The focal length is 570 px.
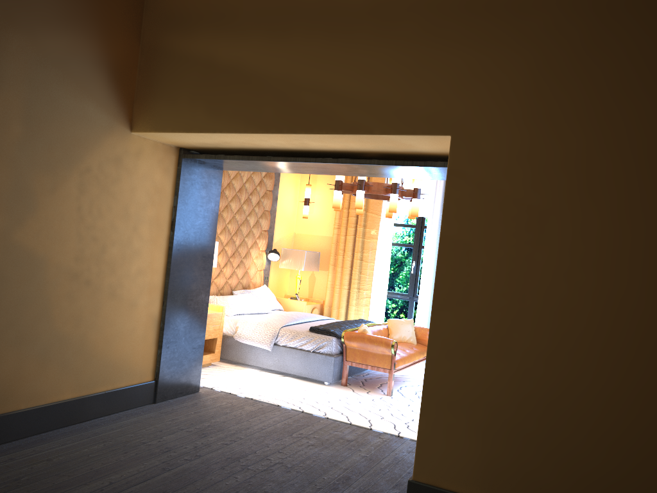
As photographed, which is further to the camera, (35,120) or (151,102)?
(151,102)

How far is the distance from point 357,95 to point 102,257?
2.23 meters

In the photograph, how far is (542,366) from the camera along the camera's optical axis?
119 inches

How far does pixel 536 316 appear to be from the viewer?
3.04 metres

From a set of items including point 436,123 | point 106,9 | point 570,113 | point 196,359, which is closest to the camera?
point 570,113

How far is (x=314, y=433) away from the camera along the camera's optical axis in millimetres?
4550

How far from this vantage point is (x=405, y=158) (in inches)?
165

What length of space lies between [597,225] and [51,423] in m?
3.72

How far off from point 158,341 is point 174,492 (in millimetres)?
1835

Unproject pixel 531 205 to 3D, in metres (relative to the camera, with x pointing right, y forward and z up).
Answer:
(1.10, 3.07, 0.28)

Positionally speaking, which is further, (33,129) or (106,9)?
(106,9)

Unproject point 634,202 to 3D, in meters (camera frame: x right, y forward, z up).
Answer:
(1.54, 2.86, 0.28)

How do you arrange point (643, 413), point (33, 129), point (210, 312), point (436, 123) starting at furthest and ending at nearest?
point (210, 312), point (33, 129), point (436, 123), point (643, 413)

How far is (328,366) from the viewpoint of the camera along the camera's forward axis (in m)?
6.14

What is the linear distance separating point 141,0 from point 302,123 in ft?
5.77

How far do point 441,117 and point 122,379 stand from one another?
3173 millimetres

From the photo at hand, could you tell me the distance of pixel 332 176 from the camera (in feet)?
29.4

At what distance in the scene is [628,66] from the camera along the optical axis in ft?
9.49

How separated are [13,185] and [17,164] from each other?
133 millimetres

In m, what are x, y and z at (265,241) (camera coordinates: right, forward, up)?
(-0.91, 8.27, 0.25)

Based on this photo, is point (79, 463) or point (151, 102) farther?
point (151, 102)

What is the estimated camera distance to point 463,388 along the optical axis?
10.5ft

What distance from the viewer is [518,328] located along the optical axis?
10.1 feet
